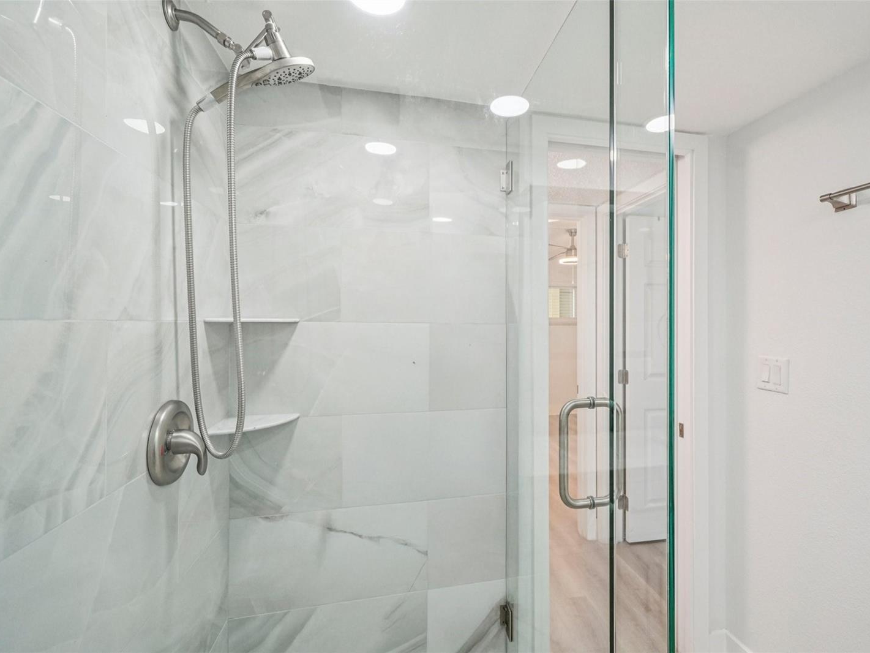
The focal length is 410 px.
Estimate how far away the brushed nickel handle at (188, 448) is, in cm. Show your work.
Edge pixels: (167, 436), (207, 466)
Actual size ~ 11.3 cm
Apparent size = sqrt((207 - 167)**2 + (466 - 436)**2) = 50 px
Distance = focal length * actual size / apparent size = 410 * 11.3 / 50 = 92.7 cm
